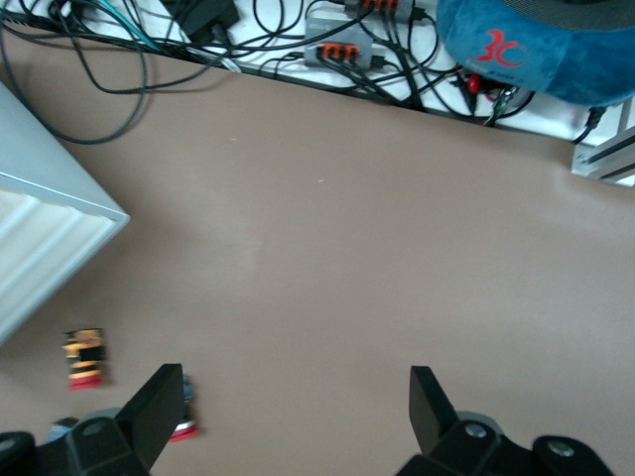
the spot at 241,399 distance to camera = 0.504 m
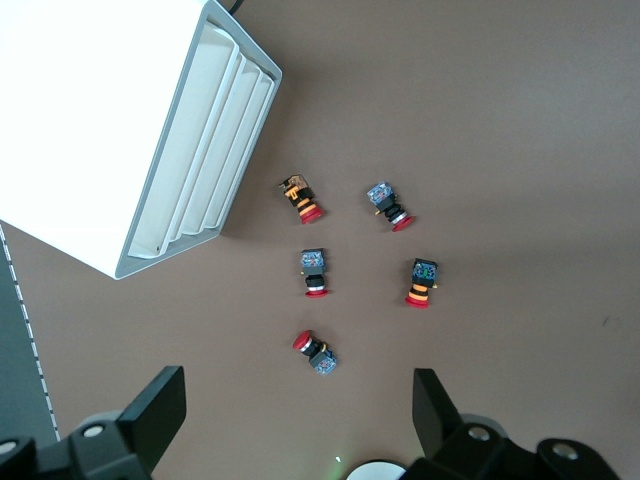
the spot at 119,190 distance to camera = 0.369 m
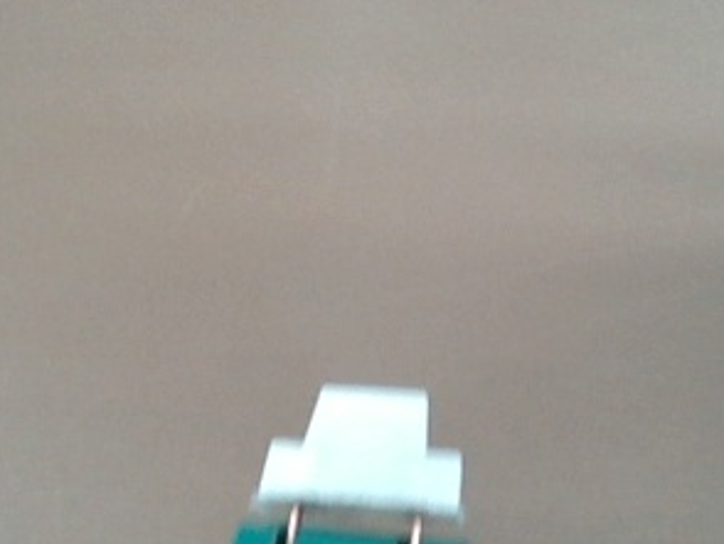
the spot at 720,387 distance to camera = 0.260 m
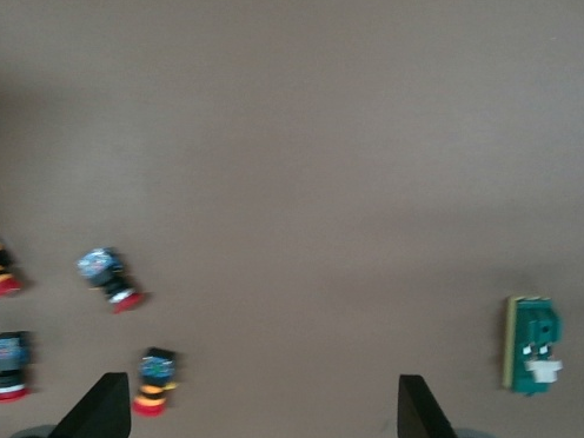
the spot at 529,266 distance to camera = 0.591 m
